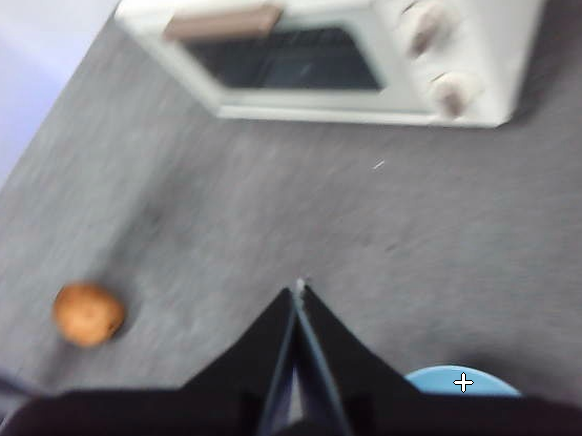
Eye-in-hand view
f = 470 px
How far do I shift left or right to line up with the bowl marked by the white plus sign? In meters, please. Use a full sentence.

The TCP must translate sideways to align with the bowl marked by the white plus sign, by 0.111m to the right.

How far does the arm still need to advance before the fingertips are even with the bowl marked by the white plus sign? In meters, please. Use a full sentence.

The forward offset of the bowl marked by the white plus sign from the gripper's fingertips along the tool axis is 0.144m.

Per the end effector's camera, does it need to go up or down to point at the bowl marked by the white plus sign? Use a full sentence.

For the fingers to point right at the bowl marked by the white plus sign, the wrist-cam view says move down.

